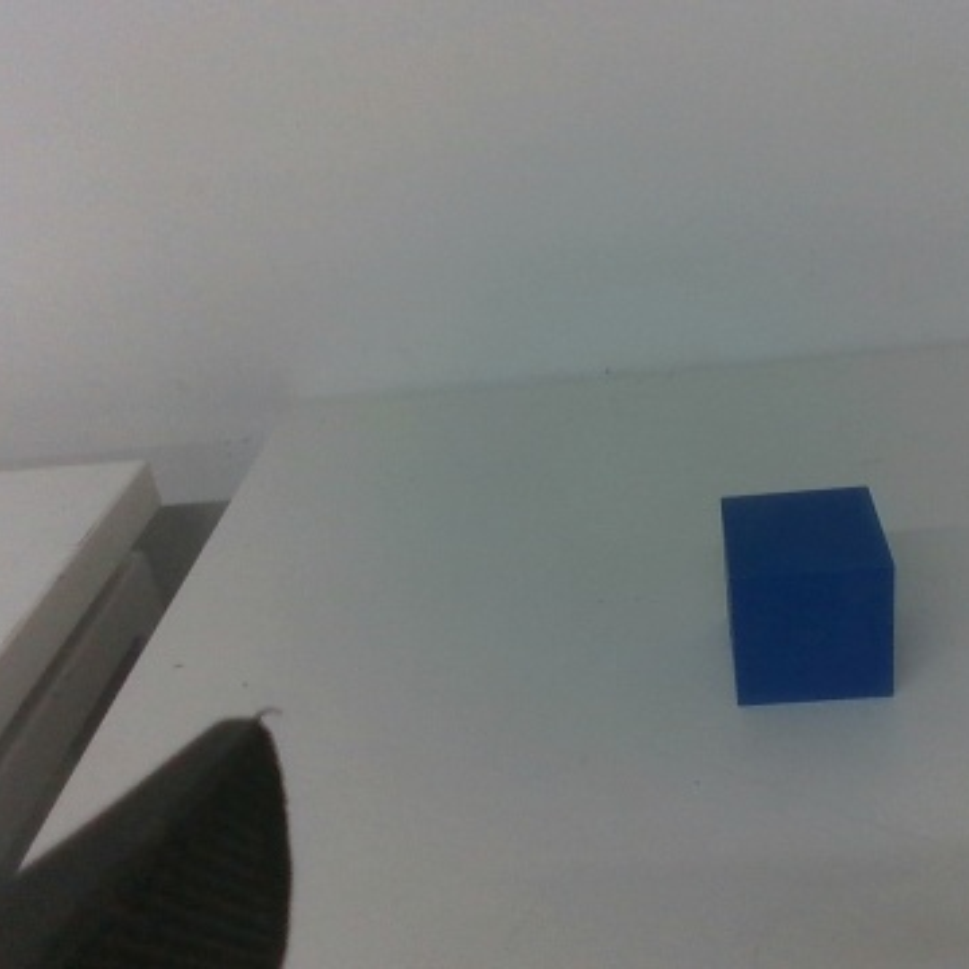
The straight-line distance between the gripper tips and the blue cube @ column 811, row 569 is 25.6 cm.
